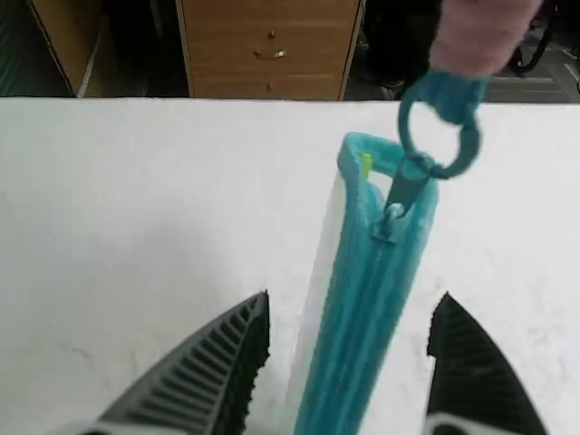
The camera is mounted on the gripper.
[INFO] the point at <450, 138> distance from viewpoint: 47.7 cm
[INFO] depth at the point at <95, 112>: 45.5 cm
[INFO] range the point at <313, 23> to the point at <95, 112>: 75.8 cm
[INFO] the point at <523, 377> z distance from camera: 32.7 cm
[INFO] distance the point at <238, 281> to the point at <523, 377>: 24.2 cm
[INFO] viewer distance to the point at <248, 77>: 114.6 cm
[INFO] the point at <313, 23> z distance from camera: 104.9 cm
